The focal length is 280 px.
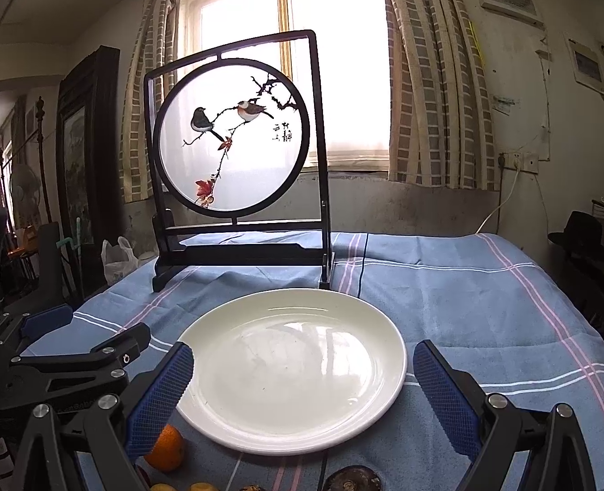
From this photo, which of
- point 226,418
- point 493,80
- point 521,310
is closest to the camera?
point 226,418

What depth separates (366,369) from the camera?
267mm

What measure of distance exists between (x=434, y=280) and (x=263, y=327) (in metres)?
0.309

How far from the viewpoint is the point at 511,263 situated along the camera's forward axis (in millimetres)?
453

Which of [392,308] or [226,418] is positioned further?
[392,308]

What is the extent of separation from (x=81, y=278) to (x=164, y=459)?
179.8 centimetres

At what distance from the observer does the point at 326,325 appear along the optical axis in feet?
1.135

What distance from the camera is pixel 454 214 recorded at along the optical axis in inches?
40.66

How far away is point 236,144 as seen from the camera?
456 millimetres

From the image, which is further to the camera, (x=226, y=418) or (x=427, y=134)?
(x=427, y=134)

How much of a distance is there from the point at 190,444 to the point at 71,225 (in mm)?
1897

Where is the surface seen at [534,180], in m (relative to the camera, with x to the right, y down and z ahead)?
(1.013, -0.312, 0.863)

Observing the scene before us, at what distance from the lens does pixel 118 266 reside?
3.614 feet

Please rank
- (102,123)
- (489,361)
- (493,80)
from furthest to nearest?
(102,123), (493,80), (489,361)

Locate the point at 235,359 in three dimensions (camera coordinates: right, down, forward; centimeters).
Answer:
(-7.9, 13.2, 29.5)

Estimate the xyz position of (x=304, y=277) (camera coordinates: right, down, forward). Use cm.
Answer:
(0.5, 6.0, 51.0)

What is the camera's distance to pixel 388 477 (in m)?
0.147

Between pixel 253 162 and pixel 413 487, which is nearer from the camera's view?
pixel 413 487

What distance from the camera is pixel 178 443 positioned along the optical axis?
0.544ft

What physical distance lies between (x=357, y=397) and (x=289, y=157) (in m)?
0.380

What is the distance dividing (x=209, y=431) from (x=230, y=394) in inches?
2.74

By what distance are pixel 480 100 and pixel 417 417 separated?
3.305 feet

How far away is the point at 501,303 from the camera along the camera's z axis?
346 mm
